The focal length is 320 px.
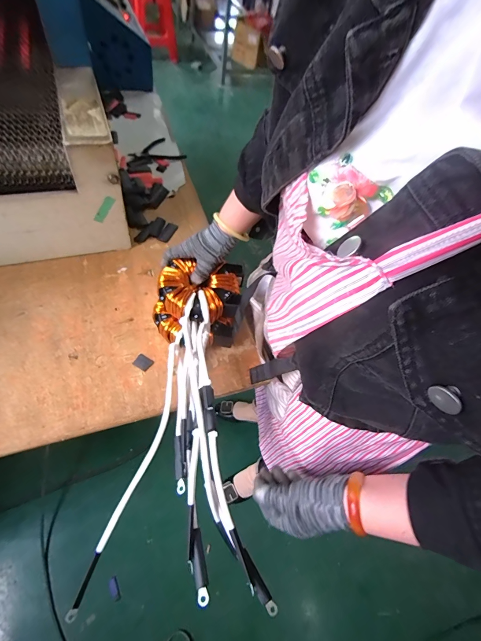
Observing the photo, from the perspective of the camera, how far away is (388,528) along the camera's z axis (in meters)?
0.319

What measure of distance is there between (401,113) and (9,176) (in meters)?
0.581

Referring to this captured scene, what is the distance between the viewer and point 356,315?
0.644 ft

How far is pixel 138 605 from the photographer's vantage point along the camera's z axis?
2.942 ft

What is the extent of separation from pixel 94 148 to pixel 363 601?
57.11 inches

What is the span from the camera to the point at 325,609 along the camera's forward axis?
100.6 centimetres

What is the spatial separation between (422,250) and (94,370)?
0.510 m

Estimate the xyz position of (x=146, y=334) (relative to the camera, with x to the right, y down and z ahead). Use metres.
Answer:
(-0.171, 0.025, 0.579)

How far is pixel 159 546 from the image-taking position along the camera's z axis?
0.995m

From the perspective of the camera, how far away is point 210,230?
520 mm

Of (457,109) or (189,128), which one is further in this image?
(189,128)

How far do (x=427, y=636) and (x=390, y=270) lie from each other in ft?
4.398

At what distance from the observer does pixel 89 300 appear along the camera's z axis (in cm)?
60.0

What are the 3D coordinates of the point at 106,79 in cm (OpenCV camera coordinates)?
(-43.3, -78.3, 102.6)

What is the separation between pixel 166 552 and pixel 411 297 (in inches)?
45.56

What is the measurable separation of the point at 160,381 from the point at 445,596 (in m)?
1.279

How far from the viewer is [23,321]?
0.555 metres

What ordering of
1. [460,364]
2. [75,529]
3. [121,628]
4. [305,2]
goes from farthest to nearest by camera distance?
[75,529]
[121,628]
[305,2]
[460,364]

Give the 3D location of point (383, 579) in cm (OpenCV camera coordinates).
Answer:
(49.7, 90.0, 110.1)

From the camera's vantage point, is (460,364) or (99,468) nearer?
(460,364)

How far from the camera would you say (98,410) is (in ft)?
1.606

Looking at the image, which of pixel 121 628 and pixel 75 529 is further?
pixel 75 529

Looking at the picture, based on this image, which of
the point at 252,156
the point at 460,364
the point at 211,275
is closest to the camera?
the point at 460,364
